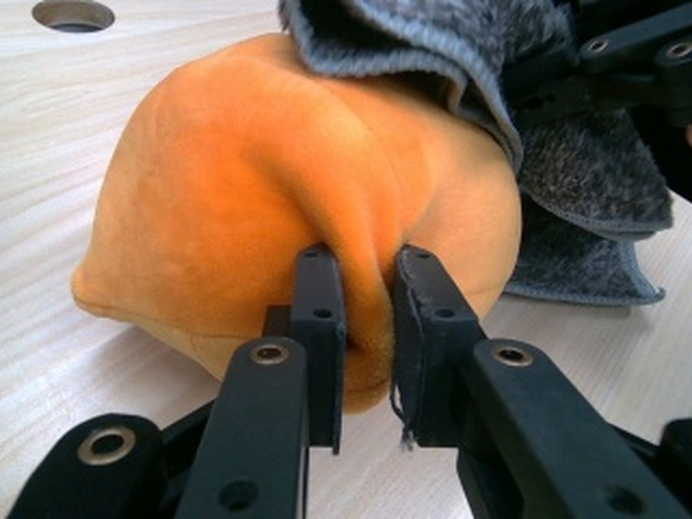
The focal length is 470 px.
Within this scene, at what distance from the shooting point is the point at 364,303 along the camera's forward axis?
3.75 inches

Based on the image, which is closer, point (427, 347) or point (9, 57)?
point (427, 347)

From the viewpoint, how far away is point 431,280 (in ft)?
0.292

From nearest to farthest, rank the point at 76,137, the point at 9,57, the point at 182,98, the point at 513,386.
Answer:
1. the point at 513,386
2. the point at 182,98
3. the point at 76,137
4. the point at 9,57

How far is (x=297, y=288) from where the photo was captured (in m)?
0.084

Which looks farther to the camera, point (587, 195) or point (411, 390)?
point (587, 195)

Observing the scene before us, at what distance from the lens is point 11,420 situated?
142 millimetres

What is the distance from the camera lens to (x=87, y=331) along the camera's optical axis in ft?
0.548

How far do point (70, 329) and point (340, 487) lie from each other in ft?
0.366

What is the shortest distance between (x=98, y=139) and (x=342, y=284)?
0.196m

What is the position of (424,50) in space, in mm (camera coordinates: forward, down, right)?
(100, -44, 17)

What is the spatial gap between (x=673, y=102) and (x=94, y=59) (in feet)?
0.961

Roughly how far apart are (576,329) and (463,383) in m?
0.185

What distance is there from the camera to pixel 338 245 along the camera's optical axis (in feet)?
0.312

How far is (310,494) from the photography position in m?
0.152

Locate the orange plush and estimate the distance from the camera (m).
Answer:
[297, 184], 0.094 m

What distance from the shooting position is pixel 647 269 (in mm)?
278

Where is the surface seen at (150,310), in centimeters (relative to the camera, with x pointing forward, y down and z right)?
(11.7, 1.3, -5.0)
